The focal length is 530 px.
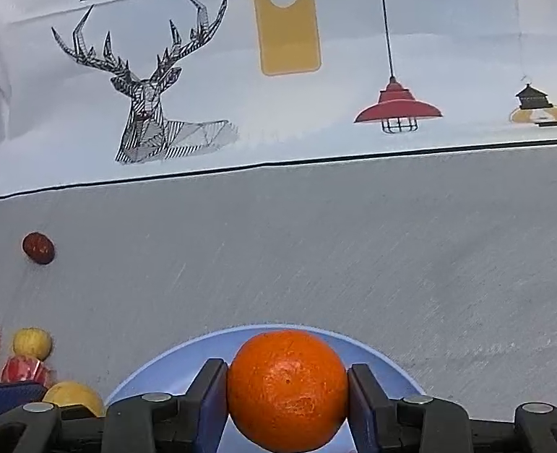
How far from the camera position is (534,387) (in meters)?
0.273

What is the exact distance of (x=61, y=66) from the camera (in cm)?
54.6

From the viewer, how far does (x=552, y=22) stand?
1.553ft

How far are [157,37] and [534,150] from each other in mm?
389

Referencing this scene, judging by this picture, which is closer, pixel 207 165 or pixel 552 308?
pixel 552 308

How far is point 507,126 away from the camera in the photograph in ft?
1.496

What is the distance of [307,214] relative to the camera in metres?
0.415

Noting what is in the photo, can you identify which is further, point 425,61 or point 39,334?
point 425,61

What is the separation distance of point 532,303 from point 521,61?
0.954 ft

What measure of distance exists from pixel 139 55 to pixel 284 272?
31.6 centimetres

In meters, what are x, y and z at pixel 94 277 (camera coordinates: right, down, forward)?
(-0.142, 0.038, 0.402)

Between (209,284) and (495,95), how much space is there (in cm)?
32.7

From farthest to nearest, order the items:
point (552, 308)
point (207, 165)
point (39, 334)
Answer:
point (207, 165), point (39, 334), point (552, 308)

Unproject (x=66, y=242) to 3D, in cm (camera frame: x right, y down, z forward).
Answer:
(-18.1, 1.2, 44.0)

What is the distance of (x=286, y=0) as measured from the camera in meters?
0.512

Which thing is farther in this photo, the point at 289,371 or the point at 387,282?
the point at 387,282

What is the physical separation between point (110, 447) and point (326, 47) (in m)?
0.500

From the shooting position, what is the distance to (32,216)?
1.563 ft

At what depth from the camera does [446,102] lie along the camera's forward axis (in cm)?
49.3

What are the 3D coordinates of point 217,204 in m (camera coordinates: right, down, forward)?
(-0.049, -0.018, 0.442)

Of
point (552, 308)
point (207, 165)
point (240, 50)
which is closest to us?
point (552, 308)

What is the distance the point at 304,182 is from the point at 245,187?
49mm

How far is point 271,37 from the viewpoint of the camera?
1.733ft
